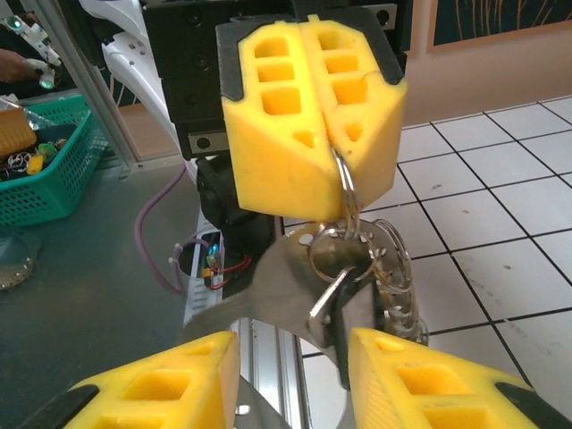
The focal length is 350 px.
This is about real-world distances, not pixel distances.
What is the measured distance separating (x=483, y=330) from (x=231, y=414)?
35.2 centimetres

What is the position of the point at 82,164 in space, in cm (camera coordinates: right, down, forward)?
(-38.2, -10.0, 65.9)

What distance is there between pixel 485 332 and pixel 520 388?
0.34m

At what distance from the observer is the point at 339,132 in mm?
86

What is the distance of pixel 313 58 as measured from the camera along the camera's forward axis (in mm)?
101

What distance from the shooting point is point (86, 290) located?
485 mm

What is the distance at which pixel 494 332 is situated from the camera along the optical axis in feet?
1.15

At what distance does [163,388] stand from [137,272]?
46.3cm

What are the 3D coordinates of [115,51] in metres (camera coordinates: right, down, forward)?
(-0.195, -0.192, 0.402)

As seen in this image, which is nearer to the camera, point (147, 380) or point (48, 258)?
point (147, 380)

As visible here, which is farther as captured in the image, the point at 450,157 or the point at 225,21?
the point at 450,157

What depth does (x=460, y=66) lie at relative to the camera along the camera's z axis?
0.67 meters

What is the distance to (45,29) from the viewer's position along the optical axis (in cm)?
54.0

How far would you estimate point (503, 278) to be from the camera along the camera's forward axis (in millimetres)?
395

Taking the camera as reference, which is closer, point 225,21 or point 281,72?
point 281,72

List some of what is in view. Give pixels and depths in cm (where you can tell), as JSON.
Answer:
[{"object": "brownish-grey strap", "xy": [269, 272]}, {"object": "green basket", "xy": [45, 174], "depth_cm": 52.9}, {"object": "keys", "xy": [332, 299]}]

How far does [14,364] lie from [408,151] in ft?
2.08

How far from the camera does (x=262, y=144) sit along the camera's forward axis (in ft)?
0.29
